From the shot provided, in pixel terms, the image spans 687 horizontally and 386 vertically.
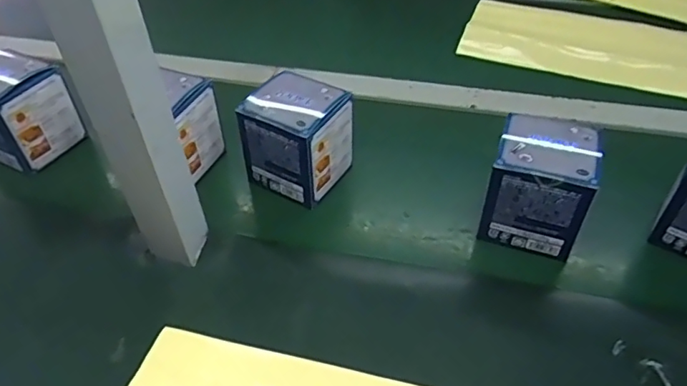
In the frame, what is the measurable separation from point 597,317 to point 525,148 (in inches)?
6.00

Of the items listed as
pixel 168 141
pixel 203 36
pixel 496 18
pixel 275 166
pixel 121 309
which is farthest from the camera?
pixel 203 36

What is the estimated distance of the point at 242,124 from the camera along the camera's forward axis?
50.3 cm

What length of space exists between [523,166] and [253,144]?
0.25m

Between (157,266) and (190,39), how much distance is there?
676 millimetres

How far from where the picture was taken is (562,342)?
0.43 m

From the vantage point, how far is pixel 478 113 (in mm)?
636

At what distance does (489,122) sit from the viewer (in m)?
0.62

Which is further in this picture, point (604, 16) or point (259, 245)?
point (604, 16)

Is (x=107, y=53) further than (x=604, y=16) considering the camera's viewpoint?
No

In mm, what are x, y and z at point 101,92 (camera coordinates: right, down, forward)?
(-156, -65, 342)

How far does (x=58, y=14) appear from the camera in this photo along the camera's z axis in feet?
1.01

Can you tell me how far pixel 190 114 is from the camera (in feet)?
1.70

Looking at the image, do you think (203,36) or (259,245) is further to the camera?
(203,36)

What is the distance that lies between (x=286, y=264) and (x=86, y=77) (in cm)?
23.3

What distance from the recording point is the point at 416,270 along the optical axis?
0.47 m

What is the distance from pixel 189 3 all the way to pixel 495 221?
0.76m

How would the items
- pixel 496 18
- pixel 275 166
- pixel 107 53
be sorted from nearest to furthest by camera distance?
pixel 107 53 < pixel 275 166 < pixel 496 18

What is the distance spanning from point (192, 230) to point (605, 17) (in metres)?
0.69

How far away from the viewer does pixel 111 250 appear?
0.48 metres

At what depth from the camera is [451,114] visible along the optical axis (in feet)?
2.10

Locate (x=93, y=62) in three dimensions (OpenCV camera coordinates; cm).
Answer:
(-15.5, -8.1, 32.8)

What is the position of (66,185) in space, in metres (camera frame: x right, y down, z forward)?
(-0.278, -0.008, 0.532)
